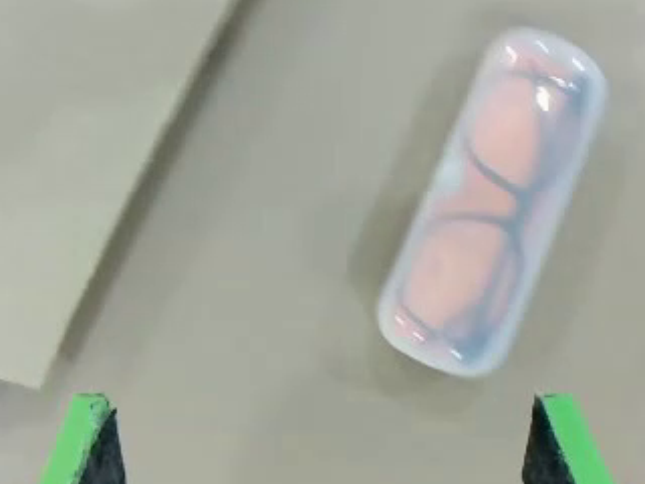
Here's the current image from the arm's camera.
Find the distance between the surface at [442, 295] and the camera. Report lengths in mm. A rough figure will do.
329
What distance separates the surface at [289, 444] from the camera? Report lengths in mm. A rough figure will do.
321
Is the surface at [418, 168] less than 200mm from the camera?
nope
Looking at this photo, what's the depth of the surface at [174, 95]? Report lengths in mm. A rough figure will do.
287
